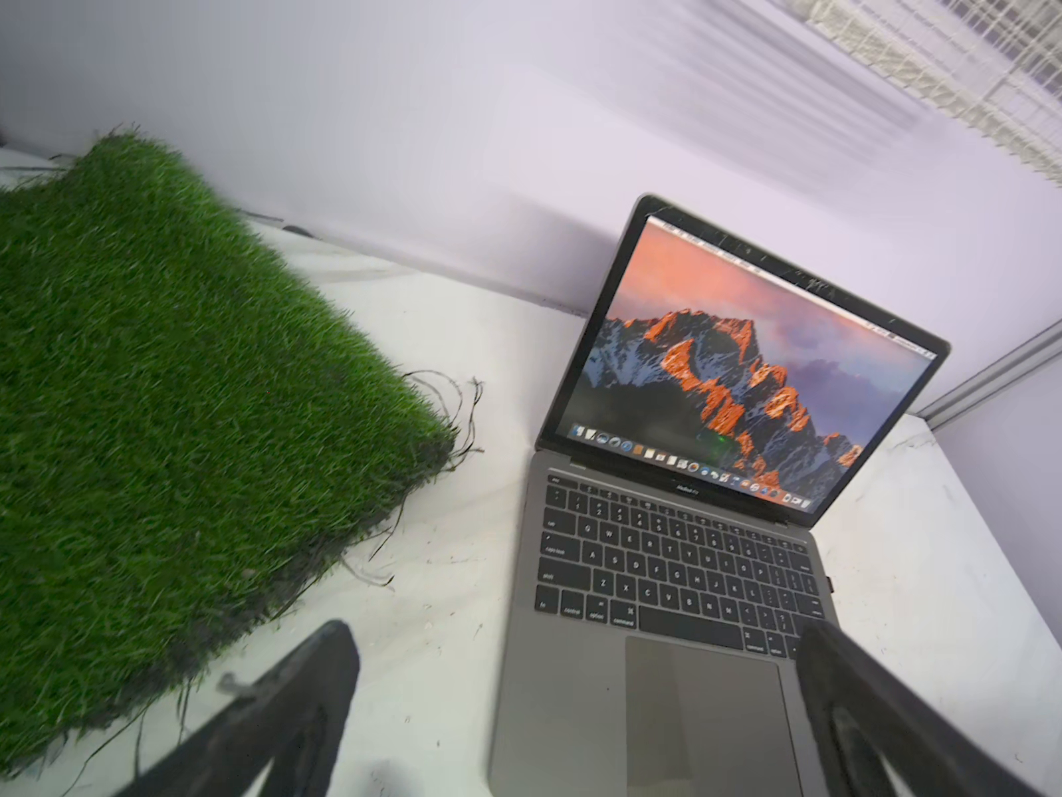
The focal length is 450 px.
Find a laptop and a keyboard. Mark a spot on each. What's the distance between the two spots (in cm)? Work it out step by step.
Laptop: at (742, 380), depth ≈ 37.0 cm
Keyboard: at (644, 566), depth ≈ 35.8 cm
Offset in the image plane ≈ 16.2 cm
Depth offset = 37.0 - 35.8 = 1.2 cm
Total distance = √(offset in the image plane² + depth offset²) = √(16.2² + 1.2²) = 16.2 cm
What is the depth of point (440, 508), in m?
0.327
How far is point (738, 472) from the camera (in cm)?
41.7
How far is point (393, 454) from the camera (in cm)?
30.3
